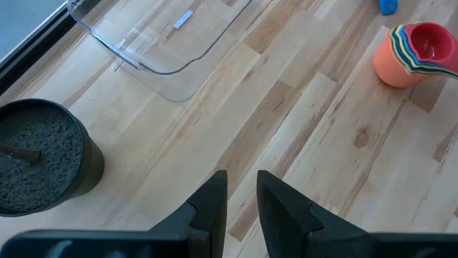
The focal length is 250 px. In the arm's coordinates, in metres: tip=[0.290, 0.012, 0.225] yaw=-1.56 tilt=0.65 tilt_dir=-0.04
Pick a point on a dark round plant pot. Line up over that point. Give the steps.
Dark round plant pot: at (91, 166)
Spot straight below the gripper: (224, 205)
Gap right in the image: about -0.159 m
Gap up in the image: about 0.041 m
Image right, in the arm's axes = (cos(yaw), sin(yaw)) = (cos(-1.56), sin(-1.56)) = (0.011, -1.000)
Image up, in the arm's axes = (-sin(yaw), cos(yaw)) = (1.000, 0.011)
Move = gap right * image right + gap up * image up = -0.159 * (0.011, -1.000) + 0.041 * (1.000, 0.011) = (0.039, 0.159) m
Goal = tip + move = (0.290, 0.012) + (0.039, 0.159) = (0.329, 0.171) m
Length of the move = sqrt(0.039^2 + 0.159^2) = 0.164 m
Lined up already (within 0.02 m)? 0.164 >= 0.02, so no
